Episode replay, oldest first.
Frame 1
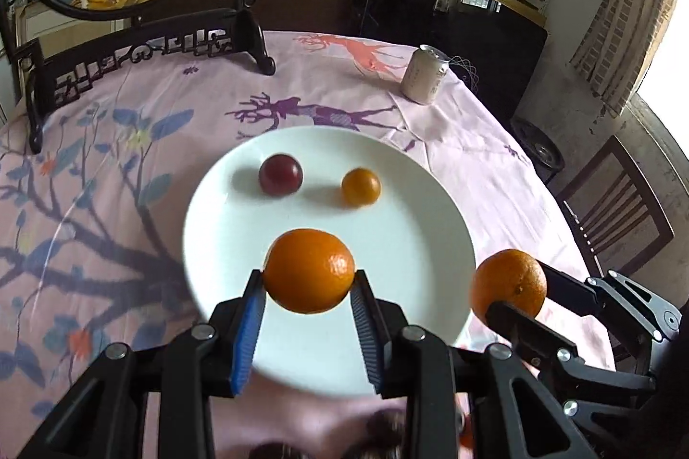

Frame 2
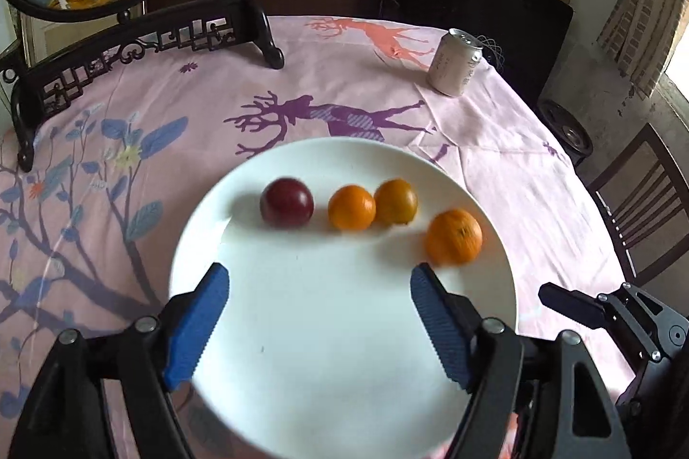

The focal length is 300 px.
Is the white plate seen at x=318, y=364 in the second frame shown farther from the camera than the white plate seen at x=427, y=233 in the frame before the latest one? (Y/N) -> N.
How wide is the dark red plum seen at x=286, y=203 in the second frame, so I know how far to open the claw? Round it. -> About 4 centimetres.
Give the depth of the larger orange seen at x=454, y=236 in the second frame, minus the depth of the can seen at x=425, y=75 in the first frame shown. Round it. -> -20 centimetres.
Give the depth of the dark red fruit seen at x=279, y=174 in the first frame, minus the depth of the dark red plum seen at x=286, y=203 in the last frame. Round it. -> 5 centimetres.
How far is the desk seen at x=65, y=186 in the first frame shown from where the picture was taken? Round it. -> About 25 centimetres.
